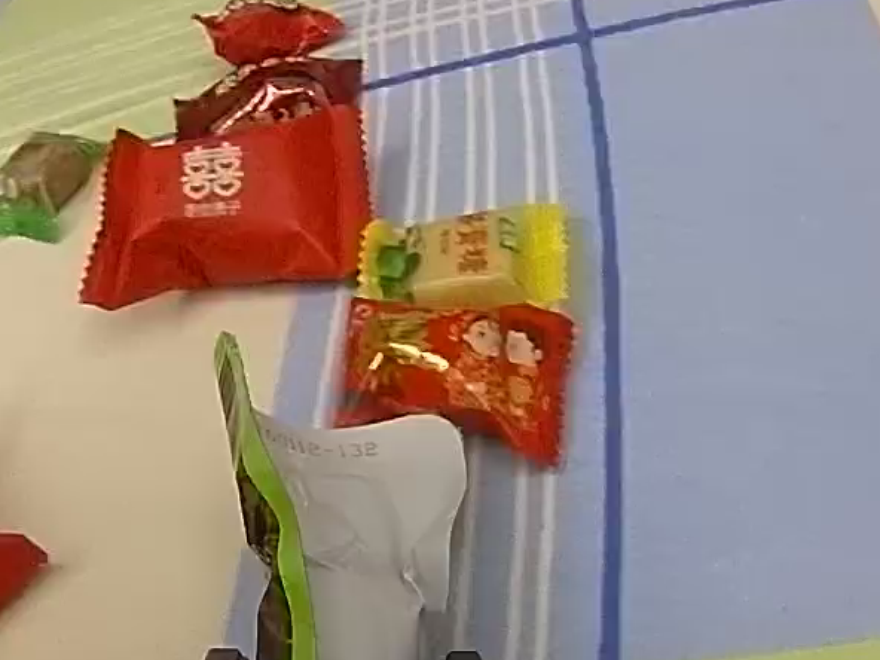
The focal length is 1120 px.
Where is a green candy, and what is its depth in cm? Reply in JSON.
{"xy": [34, 177], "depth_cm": 30.7}
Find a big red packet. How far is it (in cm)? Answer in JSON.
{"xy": [228, 214], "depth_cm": 25.1}
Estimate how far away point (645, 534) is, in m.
0.19
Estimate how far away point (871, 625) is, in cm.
16.6
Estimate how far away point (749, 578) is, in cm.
17.9
